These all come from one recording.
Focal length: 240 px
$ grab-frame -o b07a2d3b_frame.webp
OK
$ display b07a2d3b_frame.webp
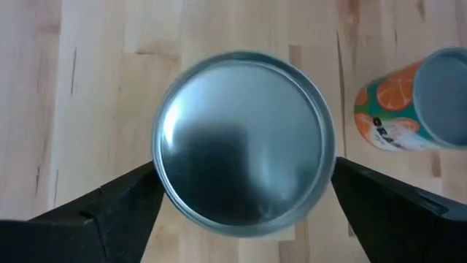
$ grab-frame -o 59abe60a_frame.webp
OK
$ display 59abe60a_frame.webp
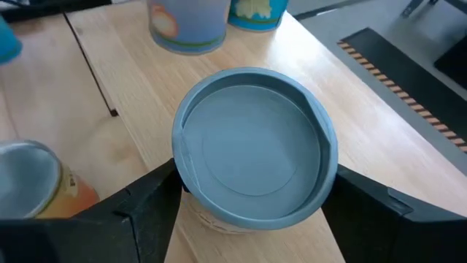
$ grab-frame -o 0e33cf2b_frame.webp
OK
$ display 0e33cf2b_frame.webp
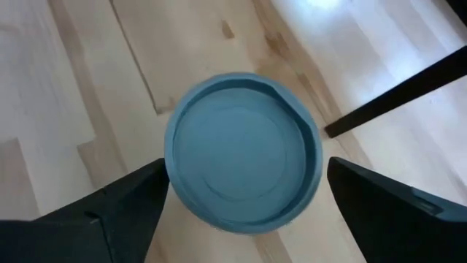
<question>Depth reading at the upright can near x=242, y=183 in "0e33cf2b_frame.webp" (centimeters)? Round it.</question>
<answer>The depth is 9 cm.</answer>
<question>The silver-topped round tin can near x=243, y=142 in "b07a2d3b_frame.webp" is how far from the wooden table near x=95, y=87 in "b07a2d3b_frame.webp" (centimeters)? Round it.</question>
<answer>Around 14 cm.</answer>
